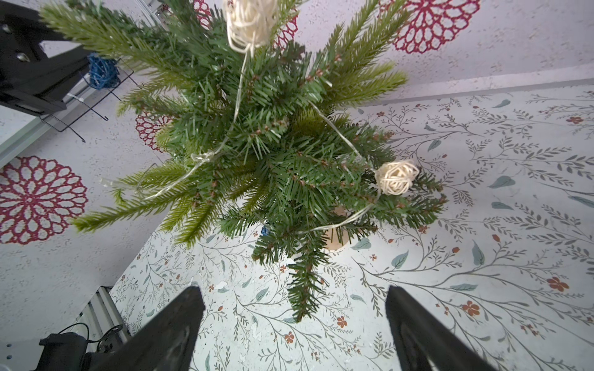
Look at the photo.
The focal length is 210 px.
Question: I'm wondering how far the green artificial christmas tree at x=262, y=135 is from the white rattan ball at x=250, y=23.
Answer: Approx. 6.8 centimeters

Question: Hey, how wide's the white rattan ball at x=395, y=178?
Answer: Approx. 3.1 centimeters

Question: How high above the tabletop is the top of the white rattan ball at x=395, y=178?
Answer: Approx. 21.3 centimeters

